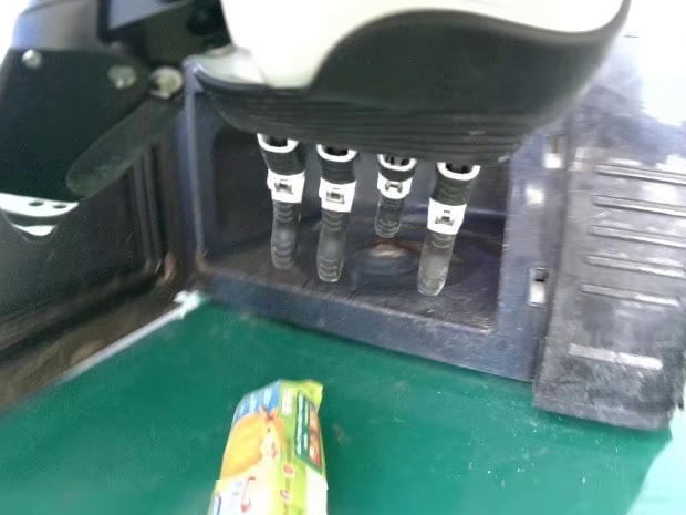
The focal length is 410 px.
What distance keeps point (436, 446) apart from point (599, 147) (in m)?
0.20

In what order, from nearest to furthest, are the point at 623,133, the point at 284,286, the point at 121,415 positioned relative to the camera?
1. the point at 623,133
2. the point at 121,415
3. the point at 284,286

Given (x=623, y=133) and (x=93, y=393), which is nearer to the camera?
(x=623, y=133)

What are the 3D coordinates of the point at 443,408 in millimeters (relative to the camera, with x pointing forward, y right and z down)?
(269, 69, 107)

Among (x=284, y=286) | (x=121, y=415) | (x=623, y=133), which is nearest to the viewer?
(x=623, y=133)

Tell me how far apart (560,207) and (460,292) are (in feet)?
0.48

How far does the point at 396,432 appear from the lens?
0.25 metres

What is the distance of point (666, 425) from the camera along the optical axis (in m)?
0.19

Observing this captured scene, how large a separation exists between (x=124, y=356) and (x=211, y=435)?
148mm

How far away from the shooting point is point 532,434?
9.13 inches

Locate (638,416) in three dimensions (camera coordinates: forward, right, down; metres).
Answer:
(0.203, 0.188, 0.106)

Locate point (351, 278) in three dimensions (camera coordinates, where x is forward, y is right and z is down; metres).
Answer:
(0.383, 0.008, 0.020)

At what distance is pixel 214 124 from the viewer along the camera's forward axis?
15.28 inches

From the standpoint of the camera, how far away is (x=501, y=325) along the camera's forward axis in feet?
0.88

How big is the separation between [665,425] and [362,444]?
7.96 inches

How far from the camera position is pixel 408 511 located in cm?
19.7

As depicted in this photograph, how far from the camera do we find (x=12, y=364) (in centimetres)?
26.5

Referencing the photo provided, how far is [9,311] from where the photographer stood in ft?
0.87

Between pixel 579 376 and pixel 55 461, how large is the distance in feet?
1.18

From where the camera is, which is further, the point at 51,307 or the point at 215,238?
the point at 215,238

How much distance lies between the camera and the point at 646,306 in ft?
0.63

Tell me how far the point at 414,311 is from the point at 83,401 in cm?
28.6

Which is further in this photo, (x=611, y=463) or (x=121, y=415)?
(x=121, y=415)
